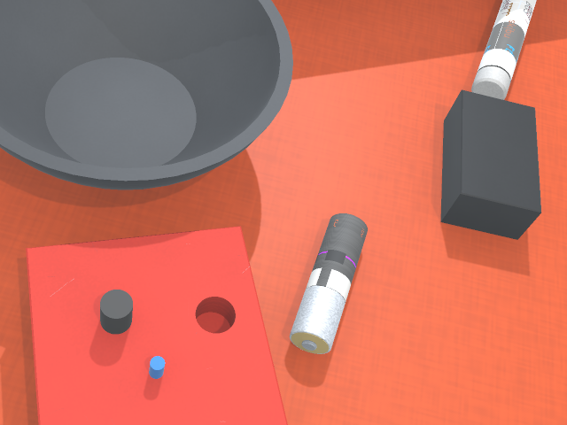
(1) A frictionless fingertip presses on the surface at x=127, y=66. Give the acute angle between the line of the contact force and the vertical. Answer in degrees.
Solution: 0
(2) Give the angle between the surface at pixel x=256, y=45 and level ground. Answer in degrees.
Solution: 62
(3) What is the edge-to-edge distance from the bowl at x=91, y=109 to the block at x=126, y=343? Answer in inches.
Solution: 0.6
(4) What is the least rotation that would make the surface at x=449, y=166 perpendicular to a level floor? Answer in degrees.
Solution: 0
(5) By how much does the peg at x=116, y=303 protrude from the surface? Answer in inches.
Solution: 0.4
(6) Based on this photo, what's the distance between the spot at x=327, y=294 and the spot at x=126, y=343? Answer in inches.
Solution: 2.8
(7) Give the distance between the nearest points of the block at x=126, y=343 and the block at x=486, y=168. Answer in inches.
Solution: 3.4
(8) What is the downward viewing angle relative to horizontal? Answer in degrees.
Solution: 56
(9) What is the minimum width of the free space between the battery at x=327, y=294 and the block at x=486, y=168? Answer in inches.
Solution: 1.4
